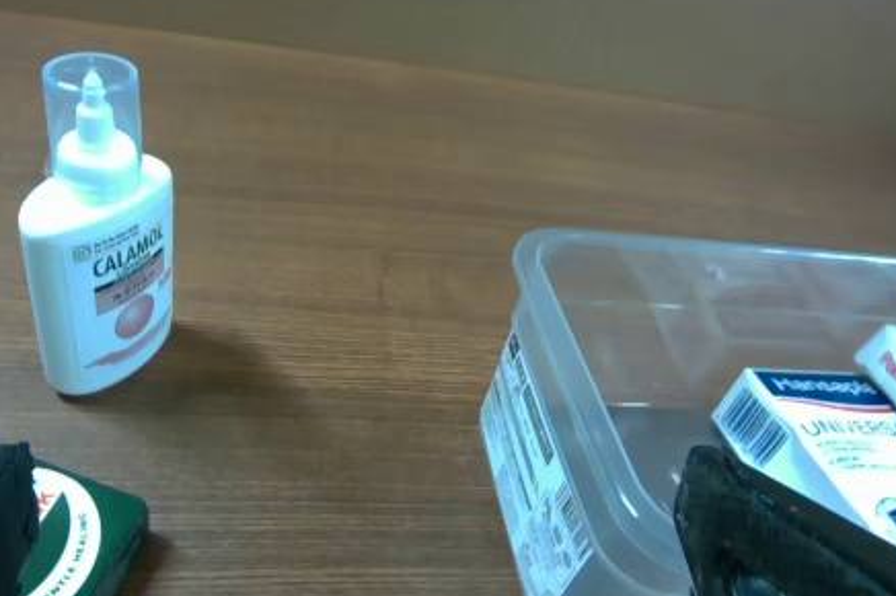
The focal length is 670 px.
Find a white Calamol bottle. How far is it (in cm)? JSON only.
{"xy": [97, 212], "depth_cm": 22.9}
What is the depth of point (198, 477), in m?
0.26
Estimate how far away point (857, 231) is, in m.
0.50
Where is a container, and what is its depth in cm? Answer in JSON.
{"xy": [650, 313], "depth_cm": 28.7}
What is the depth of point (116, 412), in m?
0.28
